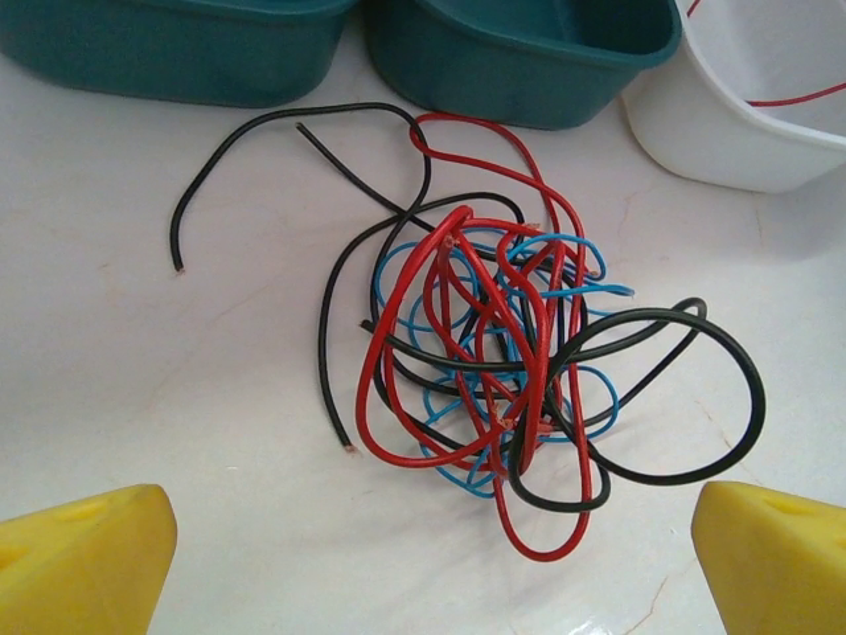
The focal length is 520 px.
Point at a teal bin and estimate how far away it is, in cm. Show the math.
Position in the image: (521, 62)
Edge pixels: (374, 64), (658, 64)
Size in pixels = 658 - 374 = 284 px
Physical size ≈ 13.9 cm
Distance = focal length · physical size / size in pixels = 520 · 13.9 / 284 = 25.5 cm
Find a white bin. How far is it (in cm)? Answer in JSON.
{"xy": [747, 49], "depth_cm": 40.0}
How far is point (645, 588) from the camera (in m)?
0.216
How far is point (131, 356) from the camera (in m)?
0.186
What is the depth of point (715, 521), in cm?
8.7
